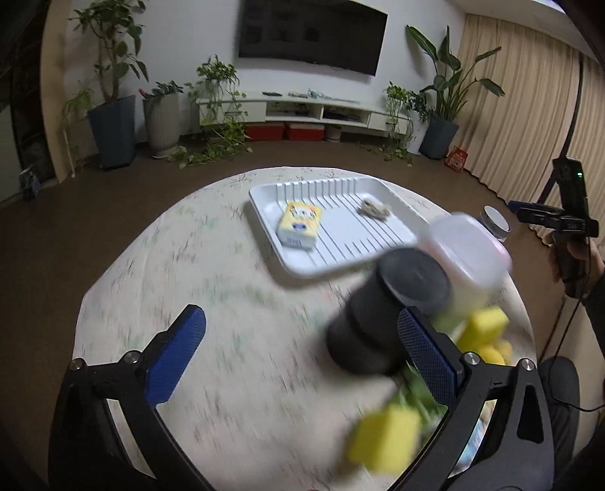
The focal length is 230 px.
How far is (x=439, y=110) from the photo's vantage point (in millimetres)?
2066

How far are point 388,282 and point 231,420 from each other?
0.591ft

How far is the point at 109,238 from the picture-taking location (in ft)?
2.86

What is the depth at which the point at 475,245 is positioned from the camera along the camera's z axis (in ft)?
0.63

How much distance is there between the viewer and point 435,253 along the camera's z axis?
18.6cm

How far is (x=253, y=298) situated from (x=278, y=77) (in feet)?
6.79

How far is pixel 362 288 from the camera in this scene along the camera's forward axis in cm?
18.9

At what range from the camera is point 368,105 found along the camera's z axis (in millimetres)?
1989

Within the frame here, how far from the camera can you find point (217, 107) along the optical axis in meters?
1.39

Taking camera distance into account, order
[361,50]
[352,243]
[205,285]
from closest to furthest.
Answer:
[205,285] → [352,243] → [361,50]

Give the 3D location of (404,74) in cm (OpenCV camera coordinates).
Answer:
(114.6, -184.4, 190.4)

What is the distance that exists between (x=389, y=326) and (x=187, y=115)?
199.5 centimetres

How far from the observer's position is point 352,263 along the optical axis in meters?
0.28

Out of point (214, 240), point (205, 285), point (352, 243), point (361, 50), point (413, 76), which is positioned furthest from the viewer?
point (413, 76)

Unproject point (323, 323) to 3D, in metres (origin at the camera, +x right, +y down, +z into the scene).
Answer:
(0.025, 0.092, 0.248)

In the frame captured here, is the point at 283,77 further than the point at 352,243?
Yes

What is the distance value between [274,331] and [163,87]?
1.78 metres

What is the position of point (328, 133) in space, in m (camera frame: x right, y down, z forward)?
(0.268, -1.034, 2.047)

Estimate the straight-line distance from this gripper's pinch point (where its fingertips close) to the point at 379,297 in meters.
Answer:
0.06

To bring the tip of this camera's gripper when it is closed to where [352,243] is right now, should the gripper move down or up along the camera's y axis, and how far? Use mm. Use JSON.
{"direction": "up", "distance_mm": 31}

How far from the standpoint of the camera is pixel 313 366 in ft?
0.69

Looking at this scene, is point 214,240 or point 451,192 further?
point 451,192

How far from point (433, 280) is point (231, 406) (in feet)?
0.68

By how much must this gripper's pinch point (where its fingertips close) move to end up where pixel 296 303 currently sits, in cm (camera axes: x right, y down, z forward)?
(-0.5, 3.7, 13.2)

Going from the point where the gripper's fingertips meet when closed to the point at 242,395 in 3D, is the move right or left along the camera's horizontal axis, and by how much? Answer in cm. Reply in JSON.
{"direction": "left", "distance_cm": 5.3}

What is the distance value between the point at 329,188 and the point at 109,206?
133.7 centimetres

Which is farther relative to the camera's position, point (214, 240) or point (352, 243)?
point (352, 243)
